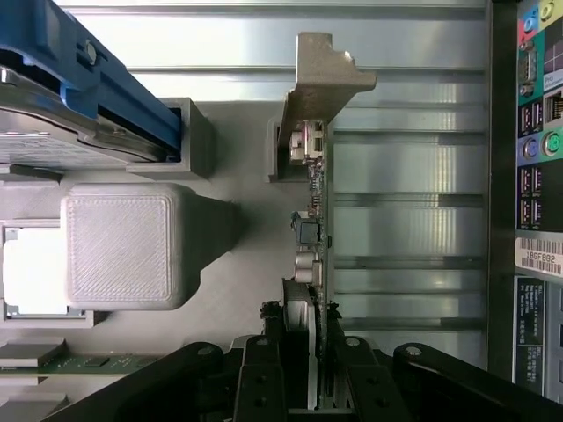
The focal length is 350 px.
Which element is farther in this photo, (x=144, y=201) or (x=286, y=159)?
(x=286, y=159)

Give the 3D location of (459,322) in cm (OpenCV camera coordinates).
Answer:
(11.4, 6.8, 21.9)

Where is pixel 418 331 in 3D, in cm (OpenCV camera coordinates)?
(8.8, 7.4, 22.0)

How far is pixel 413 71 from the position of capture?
216 millimetres

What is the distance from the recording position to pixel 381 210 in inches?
8.63

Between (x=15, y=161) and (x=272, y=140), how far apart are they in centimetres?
13.0

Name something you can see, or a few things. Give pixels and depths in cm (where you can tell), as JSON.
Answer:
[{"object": "grey fixture", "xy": [238, 265], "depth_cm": 21.5}, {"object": "gpu", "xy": [318, 221]}]

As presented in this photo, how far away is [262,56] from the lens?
219mm

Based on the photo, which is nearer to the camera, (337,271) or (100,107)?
(100,107)

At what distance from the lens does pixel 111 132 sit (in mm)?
121

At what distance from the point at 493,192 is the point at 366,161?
7.5 centimetres

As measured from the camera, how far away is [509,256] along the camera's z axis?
0.663ft

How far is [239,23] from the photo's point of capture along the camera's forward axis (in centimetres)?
21.9

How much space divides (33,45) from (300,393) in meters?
0.13

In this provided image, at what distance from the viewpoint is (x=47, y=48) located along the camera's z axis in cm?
7.4

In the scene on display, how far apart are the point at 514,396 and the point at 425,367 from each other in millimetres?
20

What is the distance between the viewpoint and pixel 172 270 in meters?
0.07

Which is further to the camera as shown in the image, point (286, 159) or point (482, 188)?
point (482, 188)
